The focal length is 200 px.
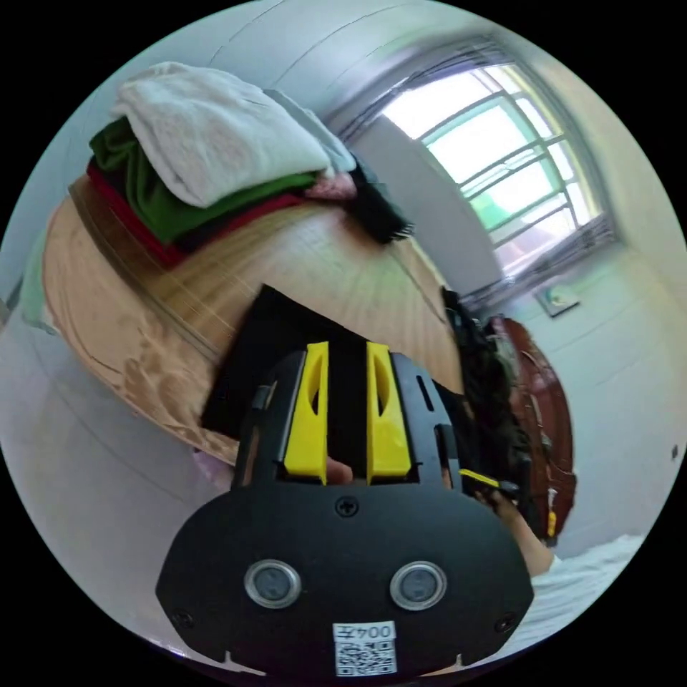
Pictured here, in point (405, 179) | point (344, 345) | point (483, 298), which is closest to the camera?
point (344, 345)

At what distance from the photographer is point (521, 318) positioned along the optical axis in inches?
87.64

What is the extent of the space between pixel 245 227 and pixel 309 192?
29.7cm

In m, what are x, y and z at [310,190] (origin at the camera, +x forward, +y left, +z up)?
(0.503, 0.109, 0.489)

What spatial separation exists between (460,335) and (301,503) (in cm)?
139.2

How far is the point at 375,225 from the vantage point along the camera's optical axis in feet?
2.64

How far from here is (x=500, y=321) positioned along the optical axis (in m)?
2.34

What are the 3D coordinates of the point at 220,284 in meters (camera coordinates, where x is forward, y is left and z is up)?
(0.272, 0.196, 0.103)

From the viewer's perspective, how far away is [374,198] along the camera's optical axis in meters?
0.73

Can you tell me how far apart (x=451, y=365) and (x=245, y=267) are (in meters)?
0.97

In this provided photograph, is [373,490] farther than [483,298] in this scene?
No

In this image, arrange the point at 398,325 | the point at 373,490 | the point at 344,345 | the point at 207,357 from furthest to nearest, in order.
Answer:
the point at 398,325, the point at 344,345, the point at 207,357, the point at 373,490

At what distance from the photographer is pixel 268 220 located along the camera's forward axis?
0.41m

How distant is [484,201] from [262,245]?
303.2 cm

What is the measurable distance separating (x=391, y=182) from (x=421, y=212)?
0.54m

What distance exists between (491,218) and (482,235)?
1.025ft

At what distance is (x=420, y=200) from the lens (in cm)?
204.0

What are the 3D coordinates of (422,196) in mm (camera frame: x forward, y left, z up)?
(2000, -953, 1926)

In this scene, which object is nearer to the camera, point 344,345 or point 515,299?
point 344,345

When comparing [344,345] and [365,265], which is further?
[365,265]

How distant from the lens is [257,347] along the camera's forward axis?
0.27 m

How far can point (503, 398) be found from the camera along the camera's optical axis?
926mm

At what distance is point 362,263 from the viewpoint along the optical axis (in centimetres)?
65.0
